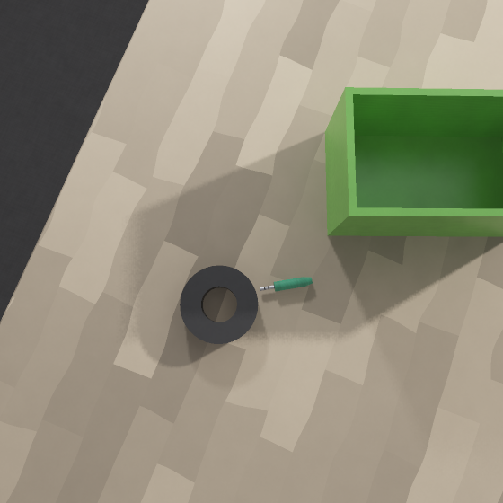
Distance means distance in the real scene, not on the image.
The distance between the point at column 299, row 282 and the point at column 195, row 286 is 9.5 cm.
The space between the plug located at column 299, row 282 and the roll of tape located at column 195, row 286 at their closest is 0.4 cm.
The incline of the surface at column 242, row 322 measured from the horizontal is 0 deg.
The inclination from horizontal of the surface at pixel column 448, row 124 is 90 deg.
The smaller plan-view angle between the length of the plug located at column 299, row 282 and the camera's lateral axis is 10 deg.
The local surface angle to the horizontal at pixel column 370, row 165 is 0 deg.
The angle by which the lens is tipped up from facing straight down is 8 deg.
